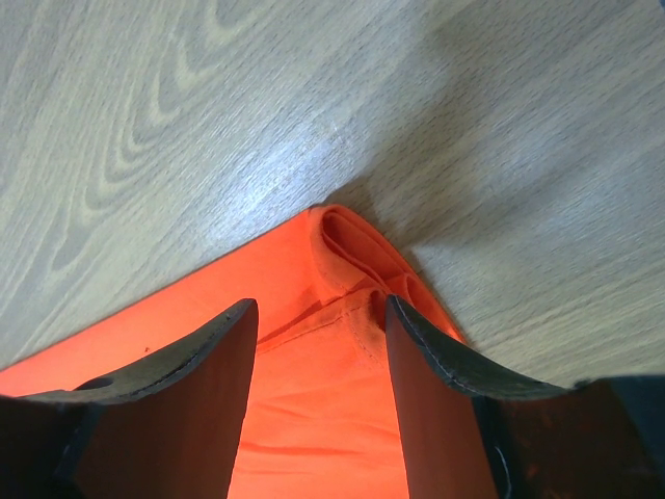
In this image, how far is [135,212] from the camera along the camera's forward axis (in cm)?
19.8

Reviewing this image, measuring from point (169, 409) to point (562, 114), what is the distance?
135 mm

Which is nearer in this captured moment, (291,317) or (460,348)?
(460,348)

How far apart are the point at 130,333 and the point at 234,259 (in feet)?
0.326

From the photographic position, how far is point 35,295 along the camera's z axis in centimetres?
25.3

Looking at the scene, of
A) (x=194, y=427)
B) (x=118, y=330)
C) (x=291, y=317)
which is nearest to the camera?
(x=194, y=427)

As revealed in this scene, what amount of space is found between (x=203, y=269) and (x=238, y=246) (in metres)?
0.026

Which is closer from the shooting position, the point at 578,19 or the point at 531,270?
the point at 578,19

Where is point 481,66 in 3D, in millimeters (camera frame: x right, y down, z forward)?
(46, -59, 128)

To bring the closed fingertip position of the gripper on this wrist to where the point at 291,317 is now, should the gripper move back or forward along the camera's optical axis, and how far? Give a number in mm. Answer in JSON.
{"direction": "forward", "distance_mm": 42}

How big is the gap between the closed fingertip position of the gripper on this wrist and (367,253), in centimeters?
3.0

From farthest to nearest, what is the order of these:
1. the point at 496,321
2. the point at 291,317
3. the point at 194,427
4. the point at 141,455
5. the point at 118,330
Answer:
the point at 118,330, the point at 291,317, the point at 496,321, the point at 194,427, the point at 141,455

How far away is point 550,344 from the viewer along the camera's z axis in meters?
0.165

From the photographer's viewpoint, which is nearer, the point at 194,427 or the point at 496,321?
the point at 194,427

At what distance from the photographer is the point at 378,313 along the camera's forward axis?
16.1cm

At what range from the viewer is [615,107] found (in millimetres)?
123

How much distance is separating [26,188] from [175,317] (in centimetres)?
10.2

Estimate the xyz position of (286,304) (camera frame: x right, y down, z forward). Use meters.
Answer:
(-0.022, 0.024, 0.191)

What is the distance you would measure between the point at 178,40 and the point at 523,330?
17.6 centimetres

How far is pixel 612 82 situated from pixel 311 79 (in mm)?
95

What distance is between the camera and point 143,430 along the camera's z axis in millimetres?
61

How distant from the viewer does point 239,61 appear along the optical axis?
0.495 feet

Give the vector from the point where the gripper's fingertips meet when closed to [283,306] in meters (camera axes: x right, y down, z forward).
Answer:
(-0.019, 0.006, 0.043)

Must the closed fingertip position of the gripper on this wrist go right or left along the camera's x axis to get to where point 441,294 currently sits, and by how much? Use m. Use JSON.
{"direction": "right", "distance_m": 0.049}

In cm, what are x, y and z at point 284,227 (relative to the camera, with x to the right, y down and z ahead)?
(-2.1, -1.1, 17.5)

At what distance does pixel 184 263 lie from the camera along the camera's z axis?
0.204 metres

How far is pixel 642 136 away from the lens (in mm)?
124
